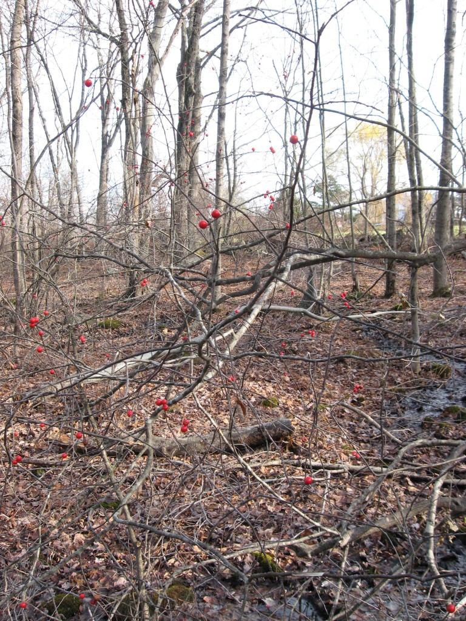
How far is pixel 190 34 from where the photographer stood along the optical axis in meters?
9.53

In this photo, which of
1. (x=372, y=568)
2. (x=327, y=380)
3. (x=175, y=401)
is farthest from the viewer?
(x=327, y=380)

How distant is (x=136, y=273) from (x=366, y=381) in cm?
337

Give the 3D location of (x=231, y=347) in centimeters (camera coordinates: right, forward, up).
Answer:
(-1, 314, -25)

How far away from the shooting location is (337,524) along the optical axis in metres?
3.38

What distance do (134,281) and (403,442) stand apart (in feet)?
11.9

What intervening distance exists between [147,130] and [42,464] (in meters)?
6.17

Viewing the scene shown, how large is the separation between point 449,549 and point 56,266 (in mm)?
4168

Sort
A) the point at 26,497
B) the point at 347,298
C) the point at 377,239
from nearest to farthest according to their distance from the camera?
the point at 26,497
the point at 347,298
the point at 377,239

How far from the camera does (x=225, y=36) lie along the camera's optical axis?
8.20 meters

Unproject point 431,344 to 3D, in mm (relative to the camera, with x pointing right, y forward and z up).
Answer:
(2719, 6398, -470)

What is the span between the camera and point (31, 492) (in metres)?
4.09

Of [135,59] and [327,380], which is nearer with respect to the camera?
[135,59]

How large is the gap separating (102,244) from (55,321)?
5.10 feet

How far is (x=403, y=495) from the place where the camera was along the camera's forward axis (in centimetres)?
388

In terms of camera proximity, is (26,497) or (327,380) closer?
(26,497)

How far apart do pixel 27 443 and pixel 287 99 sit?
4044 millimetres

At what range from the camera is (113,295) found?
9594mm

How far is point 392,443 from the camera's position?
488cm

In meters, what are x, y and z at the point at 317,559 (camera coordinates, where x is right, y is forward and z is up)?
(0.59, 3.28, -1.75)

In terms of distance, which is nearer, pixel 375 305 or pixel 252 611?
pixel 252 611

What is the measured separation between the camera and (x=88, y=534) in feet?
12.2

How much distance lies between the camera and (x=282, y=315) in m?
8.29
